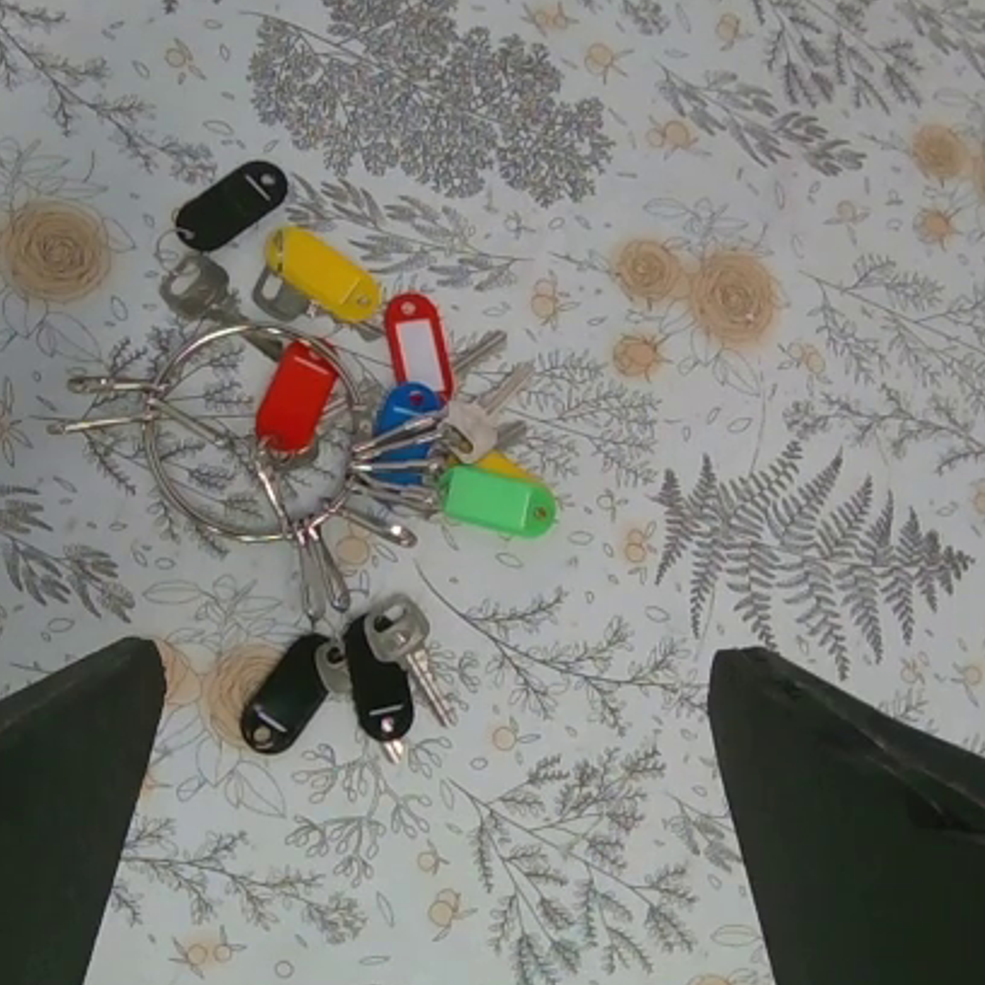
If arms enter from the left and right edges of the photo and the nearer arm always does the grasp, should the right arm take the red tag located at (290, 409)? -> No
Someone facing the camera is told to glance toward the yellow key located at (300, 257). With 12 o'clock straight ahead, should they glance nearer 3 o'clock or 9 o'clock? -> 3 o'clock
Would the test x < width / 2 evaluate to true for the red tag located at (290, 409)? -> Yes
